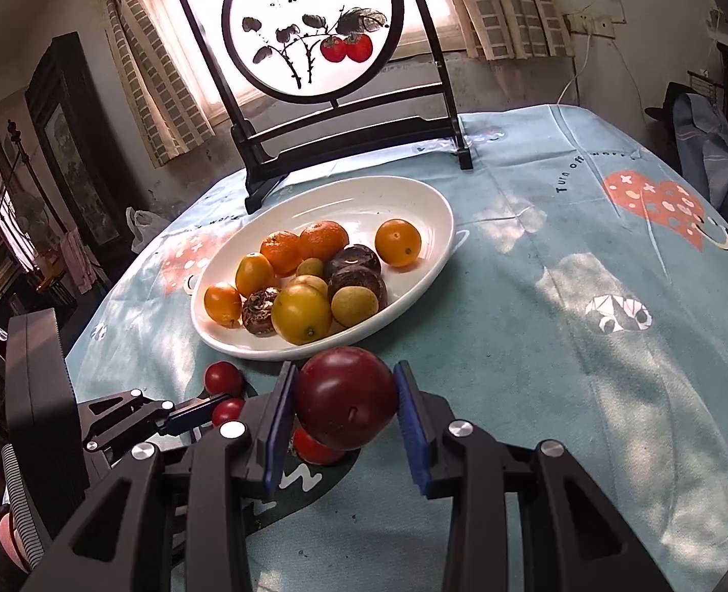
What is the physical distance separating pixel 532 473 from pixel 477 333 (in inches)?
5.50

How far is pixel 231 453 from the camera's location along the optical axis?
66 millimetres

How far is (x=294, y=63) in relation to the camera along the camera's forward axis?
0.377 metres

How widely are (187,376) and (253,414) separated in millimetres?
201

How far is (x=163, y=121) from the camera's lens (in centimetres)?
85.4

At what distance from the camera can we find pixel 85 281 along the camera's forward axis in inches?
54.30

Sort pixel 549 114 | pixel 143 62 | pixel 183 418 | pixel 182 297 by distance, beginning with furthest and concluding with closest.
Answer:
1. pixel 143 62
2. pixel 549 114
3. pixel 182 297
4. pixel 183 418

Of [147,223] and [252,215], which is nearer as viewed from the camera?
[252,215]

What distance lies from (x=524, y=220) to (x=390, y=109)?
88.8 cm

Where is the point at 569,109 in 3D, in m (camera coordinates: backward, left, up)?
(-0.432, -0.408, 0.359)

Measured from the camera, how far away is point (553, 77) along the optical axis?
70.0 centimetres

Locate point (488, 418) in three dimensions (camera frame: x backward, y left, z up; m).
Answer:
(-0.154, -0.069, -0.067)

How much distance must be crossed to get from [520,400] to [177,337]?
31.7 centimetres

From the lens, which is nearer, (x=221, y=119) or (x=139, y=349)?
(x=139, y=349)

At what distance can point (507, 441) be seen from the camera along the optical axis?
141mm

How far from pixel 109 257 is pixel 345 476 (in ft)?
6.507

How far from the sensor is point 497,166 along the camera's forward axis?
34.9cm

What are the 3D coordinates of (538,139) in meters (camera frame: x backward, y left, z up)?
(-0.373, -0.265, 0.232)

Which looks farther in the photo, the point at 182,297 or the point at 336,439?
the point at 182,297

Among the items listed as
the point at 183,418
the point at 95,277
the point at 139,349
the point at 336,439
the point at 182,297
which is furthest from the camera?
the point at 95,277

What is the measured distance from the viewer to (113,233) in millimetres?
1264

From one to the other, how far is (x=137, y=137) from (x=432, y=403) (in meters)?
1.729

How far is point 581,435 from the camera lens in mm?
124
